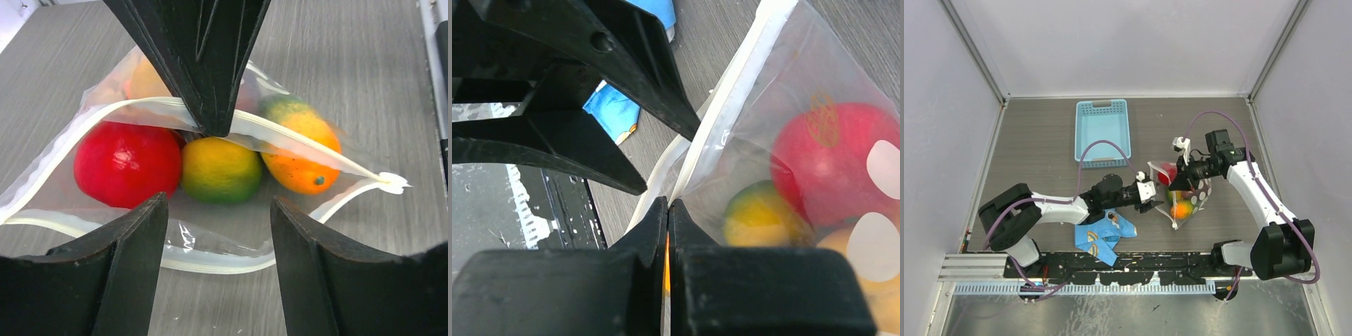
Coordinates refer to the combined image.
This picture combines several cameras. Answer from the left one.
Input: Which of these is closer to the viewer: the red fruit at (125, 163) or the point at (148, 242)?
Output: The point at (148, 242).
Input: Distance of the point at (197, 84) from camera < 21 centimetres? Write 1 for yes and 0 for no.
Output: 1
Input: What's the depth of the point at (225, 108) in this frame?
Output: 12.8 centimetres.
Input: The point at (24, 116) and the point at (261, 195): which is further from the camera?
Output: The point at (24, 116).
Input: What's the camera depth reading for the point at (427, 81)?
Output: 29.9 centimetres.
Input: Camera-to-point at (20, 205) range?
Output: 12.0 centimetres.
